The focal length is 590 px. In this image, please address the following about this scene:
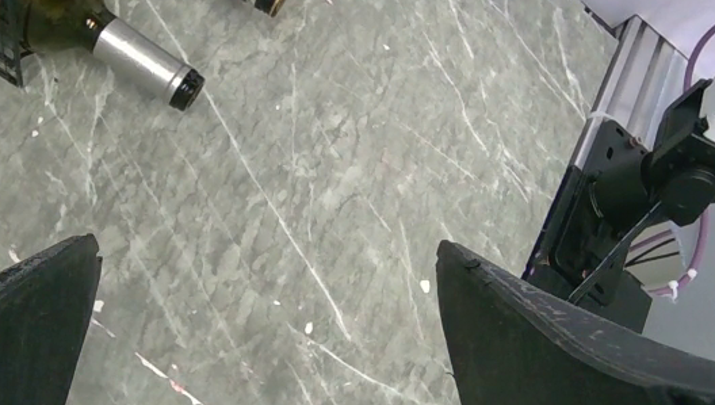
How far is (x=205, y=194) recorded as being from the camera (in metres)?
0.41

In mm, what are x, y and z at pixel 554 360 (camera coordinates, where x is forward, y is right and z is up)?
(88, 28, -23)

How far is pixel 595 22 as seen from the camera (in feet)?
2.32

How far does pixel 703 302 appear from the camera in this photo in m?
0.62

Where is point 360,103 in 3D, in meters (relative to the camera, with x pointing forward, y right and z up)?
(0.500, 0.002, 0.084)

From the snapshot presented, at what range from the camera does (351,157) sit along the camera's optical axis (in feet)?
1.56

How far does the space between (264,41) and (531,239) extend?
29.0 cm

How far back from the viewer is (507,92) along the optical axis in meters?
0.59

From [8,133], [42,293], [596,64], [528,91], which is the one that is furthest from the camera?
[596,64]

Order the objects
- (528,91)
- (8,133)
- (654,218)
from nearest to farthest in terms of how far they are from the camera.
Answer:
1. (8,133)
2. (654,218)
3. (528,91)

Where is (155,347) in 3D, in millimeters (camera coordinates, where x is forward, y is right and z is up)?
(358, -127, -91)

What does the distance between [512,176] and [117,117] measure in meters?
0.35

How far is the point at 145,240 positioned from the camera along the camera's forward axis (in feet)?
1.23

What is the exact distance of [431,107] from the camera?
537mm

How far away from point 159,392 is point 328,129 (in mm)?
237

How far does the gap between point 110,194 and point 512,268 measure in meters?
0.34

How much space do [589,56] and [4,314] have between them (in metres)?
0.69

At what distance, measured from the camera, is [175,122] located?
16.27 inches

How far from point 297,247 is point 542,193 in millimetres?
259

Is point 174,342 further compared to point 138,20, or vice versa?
point 138,20

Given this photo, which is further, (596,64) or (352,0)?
(596,64)

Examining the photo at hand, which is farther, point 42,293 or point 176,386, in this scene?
point 176,386

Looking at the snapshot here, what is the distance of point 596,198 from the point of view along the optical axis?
0.57 m
